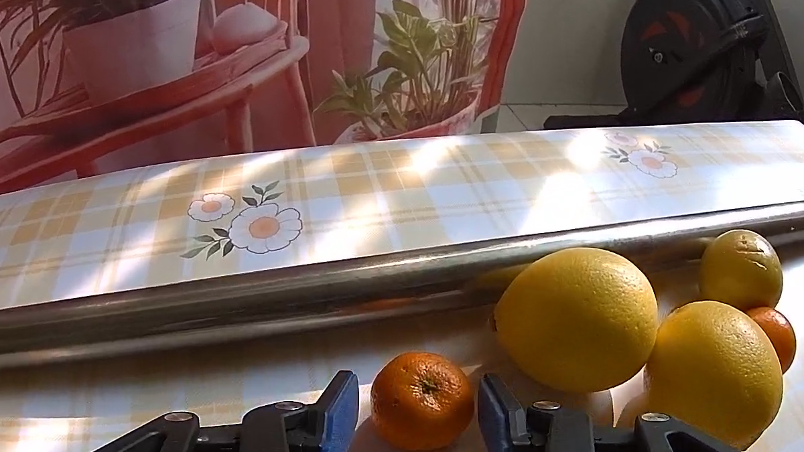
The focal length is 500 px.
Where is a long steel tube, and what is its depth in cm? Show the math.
Pixel: (452, 275)
Edges: (414, 250), (422, 312)
Apparent size = sqrt((422 - 414)^2 + (312 - 250)^2) = 63 px
Real size ≈ 2.5 cm
Distance = focal length * real size / apparent size = 500 * 2.5 / 63 = 19.8 cm
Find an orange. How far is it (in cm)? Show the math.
Pixel: (423, 396)
Edges: (422, 352), (422, 450)
Apparent size = 450 - 352 = 98 px
Real size ≈ 3.3 cm
Distance = focal length * real size / apparent size = 500 * 3.3 / 98 = 16.8 cm
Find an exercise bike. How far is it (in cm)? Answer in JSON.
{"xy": [705, 51], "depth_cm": 91.7}
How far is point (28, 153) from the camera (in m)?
0.348
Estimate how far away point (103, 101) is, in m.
0.383
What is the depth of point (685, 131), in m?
0.380
